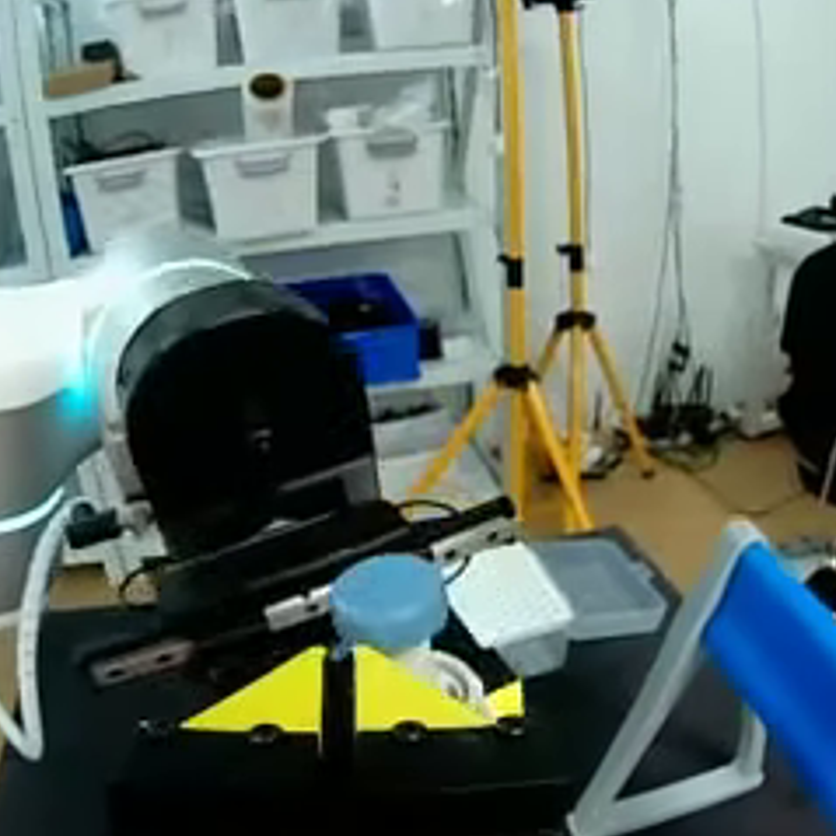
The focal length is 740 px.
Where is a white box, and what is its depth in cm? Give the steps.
Location: (264, 183)
Endpoints: (212, 194), (316, 182)
Span in the image = √((316 − 212)² + (194 − 182)²) = 105 px
Actual span ≈ 24.6 cm
Depth = focal length × actual span / span in the image = 740 × 24.6 / 105 = 173.4 cm
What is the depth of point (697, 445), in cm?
251.8
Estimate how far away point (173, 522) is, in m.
0.20
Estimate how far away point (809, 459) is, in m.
1.56
